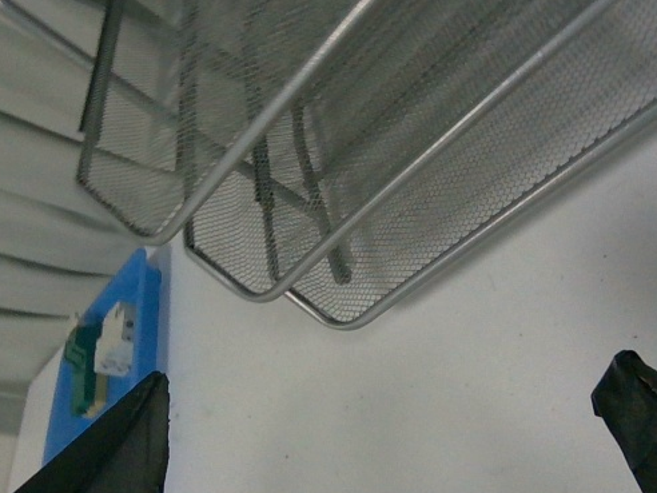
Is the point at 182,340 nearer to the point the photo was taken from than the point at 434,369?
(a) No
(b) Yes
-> a
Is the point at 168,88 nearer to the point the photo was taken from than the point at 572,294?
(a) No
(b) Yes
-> a
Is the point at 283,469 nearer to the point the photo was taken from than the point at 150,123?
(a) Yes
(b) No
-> b
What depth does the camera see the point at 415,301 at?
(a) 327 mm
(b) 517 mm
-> a
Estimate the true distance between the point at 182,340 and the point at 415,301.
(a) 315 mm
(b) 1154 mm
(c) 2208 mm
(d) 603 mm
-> a
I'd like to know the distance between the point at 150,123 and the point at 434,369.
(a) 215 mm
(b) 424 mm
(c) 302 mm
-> a
